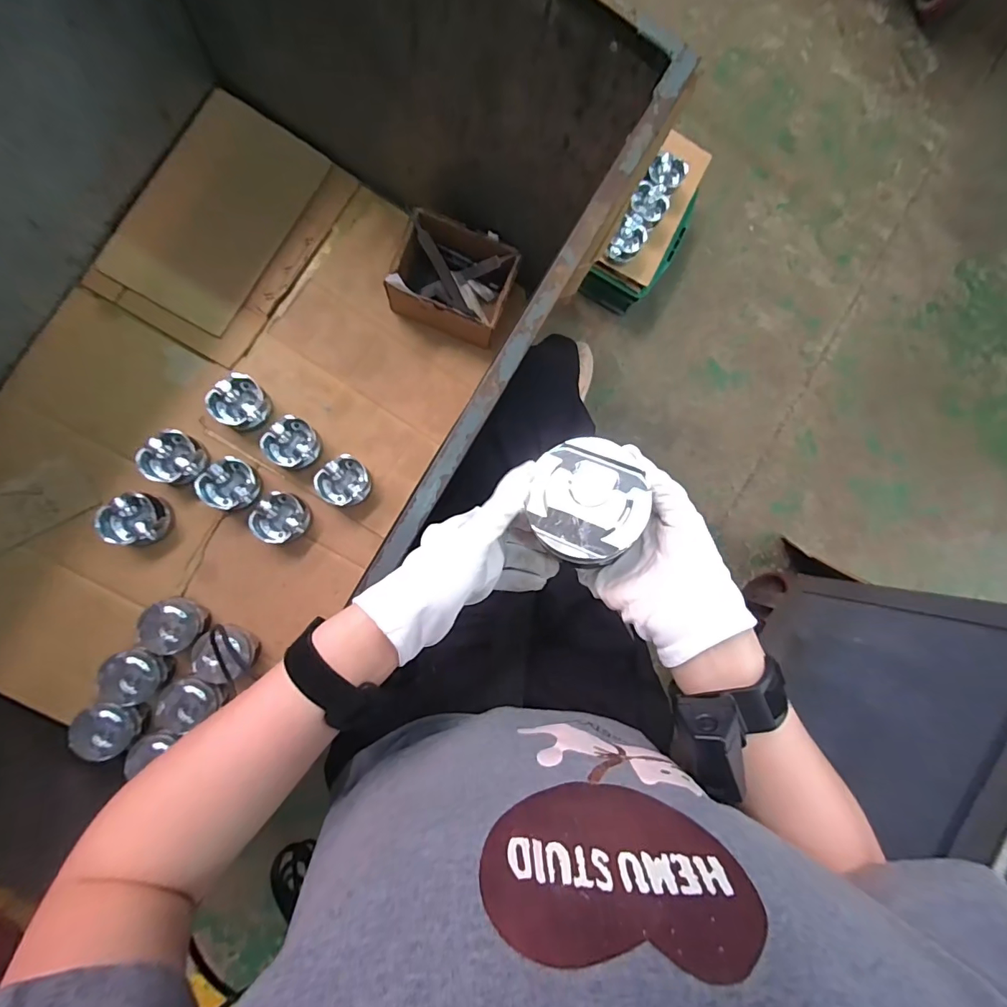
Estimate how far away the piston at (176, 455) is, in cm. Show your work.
Endpoints: (134, 458), (208, 458)
Actual span: about 12.4 cm
Apparent span = 208 - 134 = 74 px
Focal length: about 460 px
Distance = focal length * actual span / apparent span = 460 * 12.4 / 74 = 77.1 cm
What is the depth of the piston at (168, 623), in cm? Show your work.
Endpoints: (136, 623), (208, 623)
Actual span: about 11.8 cm
Apparent span = 208 - 136 = 72 px
Distance = focal length * actual span / apparent span = 460 * 11.8 / 72 = 75.4 cm
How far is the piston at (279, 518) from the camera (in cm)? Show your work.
Endpoints: (247, 518), (311, 518)
Actual span: about 10.9 cm
Apparent span = 311 - 247 = 64 px
Distance = focal length * actual span / apparent span = 460 * 10.9 / 64 = 78.3 cm
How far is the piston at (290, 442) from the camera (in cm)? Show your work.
Endpoints: (270, 424), (312, 465)
Actual span: about 10.0 cm
Apparent span = sqrt((312 - 270)^2 + (465 - 424)^2) = 59 px
Distance = focal length * actual span / apparent span = 460 * 10.0 / 59 = 78.0 cm
